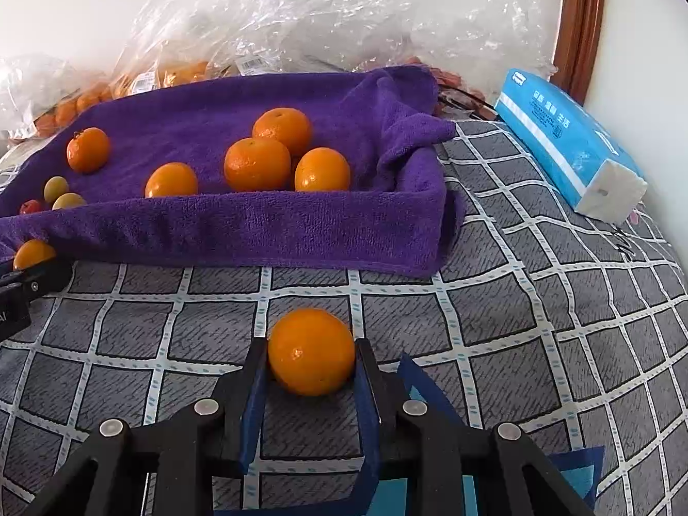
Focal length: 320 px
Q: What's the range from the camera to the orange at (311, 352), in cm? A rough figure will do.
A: Somewhere near 10 cm.
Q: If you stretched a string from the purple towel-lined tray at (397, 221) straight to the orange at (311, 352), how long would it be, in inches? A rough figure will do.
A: Approximately 3 in.
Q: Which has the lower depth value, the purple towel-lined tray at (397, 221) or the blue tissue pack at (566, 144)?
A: The nearer one is the purple towel-lined tray.
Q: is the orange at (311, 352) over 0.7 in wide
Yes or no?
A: Yes
